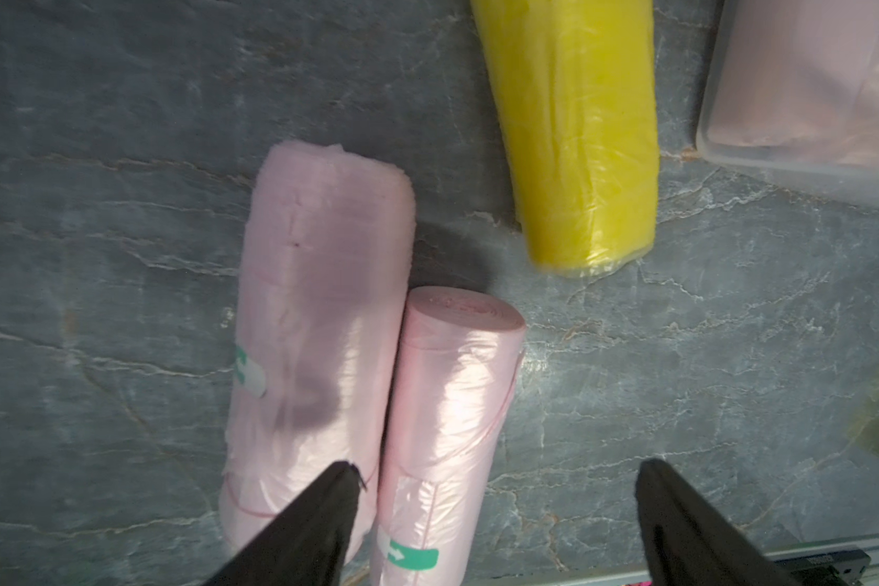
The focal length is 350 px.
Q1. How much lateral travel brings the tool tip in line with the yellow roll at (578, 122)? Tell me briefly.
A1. About 2.6 cm to the right, I think.

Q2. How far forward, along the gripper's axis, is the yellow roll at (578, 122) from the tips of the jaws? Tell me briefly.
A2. 5.3 cm from the fingertips.

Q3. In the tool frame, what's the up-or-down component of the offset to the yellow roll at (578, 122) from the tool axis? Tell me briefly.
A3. Should be 7.9 cm up.

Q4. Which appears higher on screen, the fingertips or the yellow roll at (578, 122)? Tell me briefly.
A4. The yellow roll at (578, 122) is higher in the image.

